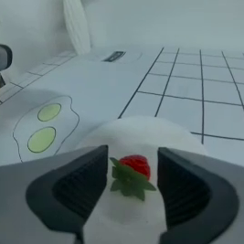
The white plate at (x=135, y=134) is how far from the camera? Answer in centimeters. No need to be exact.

18 centimeters

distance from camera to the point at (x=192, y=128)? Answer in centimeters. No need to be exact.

17 centimeters

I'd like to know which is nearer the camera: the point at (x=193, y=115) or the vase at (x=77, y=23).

The point at (x=193, y=115)

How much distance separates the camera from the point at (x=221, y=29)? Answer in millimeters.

271 millimeters

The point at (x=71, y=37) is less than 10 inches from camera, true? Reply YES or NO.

NO

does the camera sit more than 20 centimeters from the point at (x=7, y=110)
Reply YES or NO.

YES

